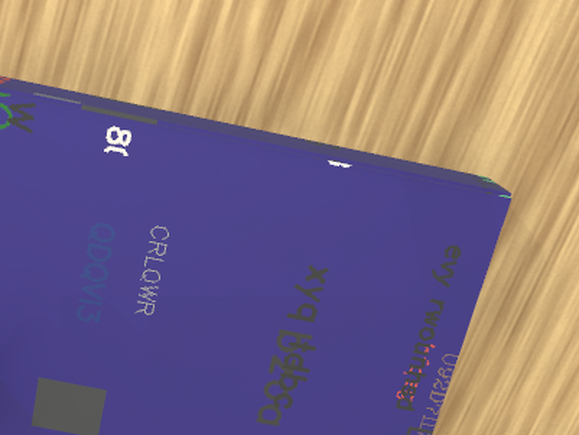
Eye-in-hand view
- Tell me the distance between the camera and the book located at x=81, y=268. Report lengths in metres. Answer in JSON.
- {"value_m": 0.196}
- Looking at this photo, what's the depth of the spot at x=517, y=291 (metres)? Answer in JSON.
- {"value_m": 0.229}
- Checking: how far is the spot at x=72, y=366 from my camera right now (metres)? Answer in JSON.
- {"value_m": 0.203}
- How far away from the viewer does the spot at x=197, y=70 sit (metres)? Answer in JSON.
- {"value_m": 0.205}
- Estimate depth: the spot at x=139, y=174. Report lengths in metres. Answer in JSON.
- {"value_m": 0.192}
